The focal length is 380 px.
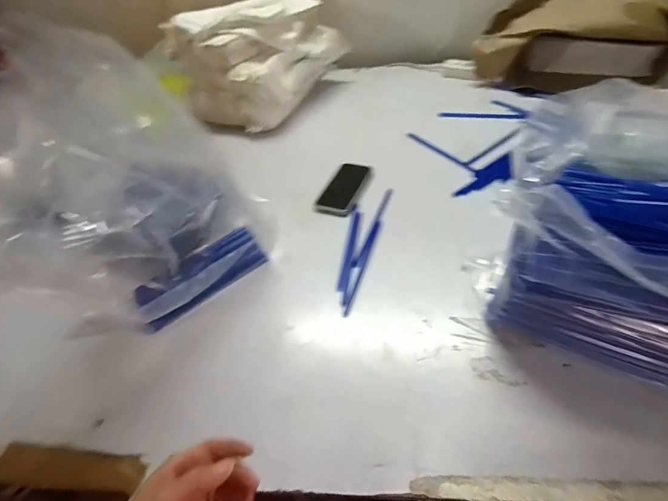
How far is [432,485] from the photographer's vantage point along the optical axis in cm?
40.6

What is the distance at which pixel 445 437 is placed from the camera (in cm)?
44.0

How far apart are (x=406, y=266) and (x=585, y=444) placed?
33.1cm

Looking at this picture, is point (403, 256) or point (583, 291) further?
point (403, 256)

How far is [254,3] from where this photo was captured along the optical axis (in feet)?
3.209

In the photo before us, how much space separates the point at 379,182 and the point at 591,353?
48.6 cm

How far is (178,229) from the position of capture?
0.615 metres

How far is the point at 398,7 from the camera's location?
1.383 m

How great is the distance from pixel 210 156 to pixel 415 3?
3.921 ft

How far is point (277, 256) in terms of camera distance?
0.685 metres

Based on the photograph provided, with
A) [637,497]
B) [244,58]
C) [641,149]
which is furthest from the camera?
[244,58]

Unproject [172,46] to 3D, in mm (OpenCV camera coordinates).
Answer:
(-414, -527, 990)

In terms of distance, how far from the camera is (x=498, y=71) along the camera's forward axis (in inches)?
39.15

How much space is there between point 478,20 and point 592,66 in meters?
0.559

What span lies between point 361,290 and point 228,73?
2.194 feet

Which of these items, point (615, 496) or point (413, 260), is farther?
point (413, 260)

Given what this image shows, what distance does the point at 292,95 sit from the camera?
1.017 m

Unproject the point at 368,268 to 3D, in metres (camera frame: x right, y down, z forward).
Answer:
(0.060, 0.030, 0.634)

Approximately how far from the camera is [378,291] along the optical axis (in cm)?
60.5

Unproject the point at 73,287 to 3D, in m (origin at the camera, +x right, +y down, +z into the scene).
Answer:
(-0.345, 0.049, 0.517)

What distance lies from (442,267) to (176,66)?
88.8 cm

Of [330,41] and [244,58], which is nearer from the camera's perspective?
[244,58]

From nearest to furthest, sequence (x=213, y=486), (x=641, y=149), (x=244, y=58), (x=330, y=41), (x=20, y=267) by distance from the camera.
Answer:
1. (x=213, y=486)
2. (x=20, y=267)
3. (x=641, y=149)
4. (x=244, y=58)
5. (x=330, y=41)
